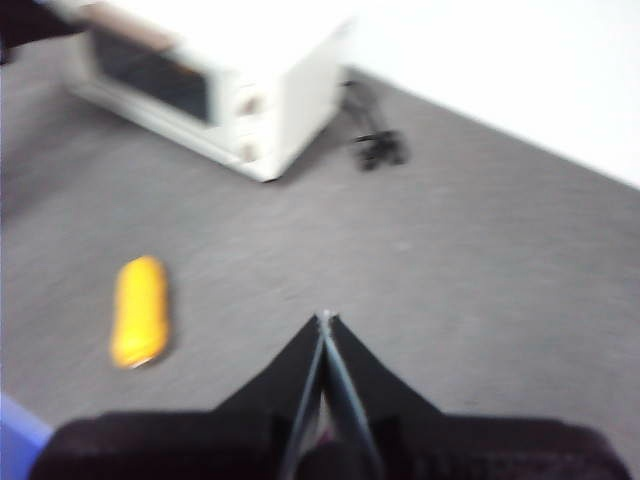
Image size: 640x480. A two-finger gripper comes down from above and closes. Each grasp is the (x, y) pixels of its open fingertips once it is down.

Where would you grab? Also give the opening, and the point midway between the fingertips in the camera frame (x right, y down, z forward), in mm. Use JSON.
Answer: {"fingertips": [[113, 317], [175, 310]], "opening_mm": 66, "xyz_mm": [-208, 86, 515]}

